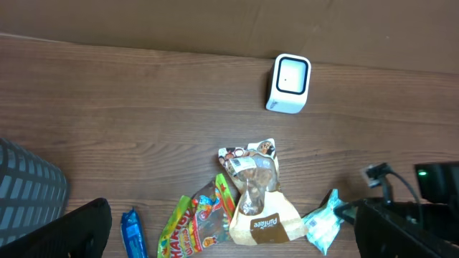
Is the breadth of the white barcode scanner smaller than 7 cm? nope
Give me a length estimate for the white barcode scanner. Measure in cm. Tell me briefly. Looks like 13.9 cm.
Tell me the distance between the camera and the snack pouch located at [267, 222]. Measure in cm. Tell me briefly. Estimated at 47.5 cm.
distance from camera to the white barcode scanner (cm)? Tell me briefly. 55.1 cm.
